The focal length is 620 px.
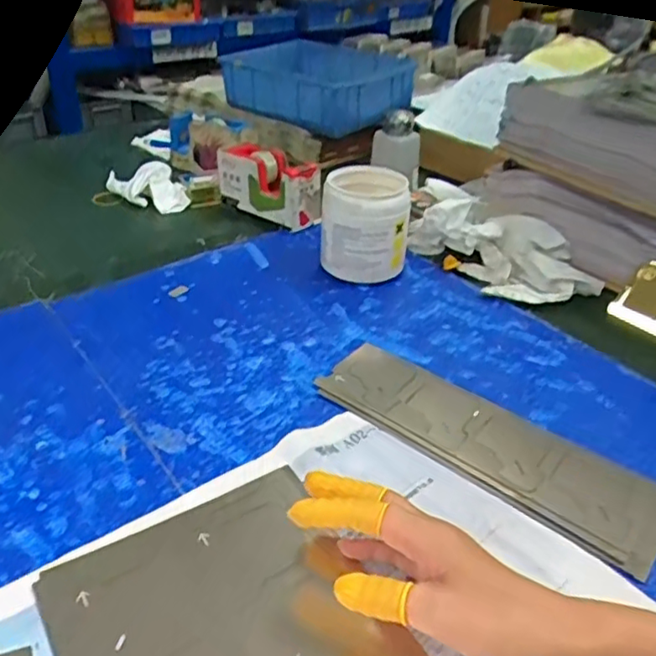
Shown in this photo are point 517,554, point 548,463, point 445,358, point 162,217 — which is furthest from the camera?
point 162,217

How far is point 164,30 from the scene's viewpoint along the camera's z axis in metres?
1.87

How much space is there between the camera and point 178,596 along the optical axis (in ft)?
1.22

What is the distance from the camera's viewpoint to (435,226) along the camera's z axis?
0.72 meters

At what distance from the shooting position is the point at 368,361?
56.4 cm

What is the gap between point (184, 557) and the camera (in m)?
0.40

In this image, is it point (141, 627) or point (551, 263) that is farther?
point (551, 263)

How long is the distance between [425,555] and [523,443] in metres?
0.20

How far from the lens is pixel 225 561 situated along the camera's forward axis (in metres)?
0.40

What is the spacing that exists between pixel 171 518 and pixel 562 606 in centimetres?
25.1

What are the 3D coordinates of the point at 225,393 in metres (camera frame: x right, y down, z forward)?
(-0.089, 0.056, 0.534)

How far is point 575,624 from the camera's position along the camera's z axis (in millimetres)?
304

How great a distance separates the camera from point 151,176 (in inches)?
32.69

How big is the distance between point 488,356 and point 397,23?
190.7cm

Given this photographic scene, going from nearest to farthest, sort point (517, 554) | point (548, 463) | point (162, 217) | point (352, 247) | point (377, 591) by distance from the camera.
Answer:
point (377, 591) → point (517, 554) → point (548, 463) → point (352, 247) → point (162, 217)

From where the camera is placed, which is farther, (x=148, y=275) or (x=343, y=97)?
(x=343, y=97)

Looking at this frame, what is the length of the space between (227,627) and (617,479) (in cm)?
30.5

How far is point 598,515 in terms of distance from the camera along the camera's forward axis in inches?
17.11

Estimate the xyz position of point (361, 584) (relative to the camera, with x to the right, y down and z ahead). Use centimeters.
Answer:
(1.8, 13.7, 33.0)

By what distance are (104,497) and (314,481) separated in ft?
0.51

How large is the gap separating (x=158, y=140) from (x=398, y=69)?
0.40 m

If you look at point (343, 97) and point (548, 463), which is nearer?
point (548, 463)

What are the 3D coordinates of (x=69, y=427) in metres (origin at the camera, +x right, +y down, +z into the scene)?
(-0.206, 0.079, 0.492)
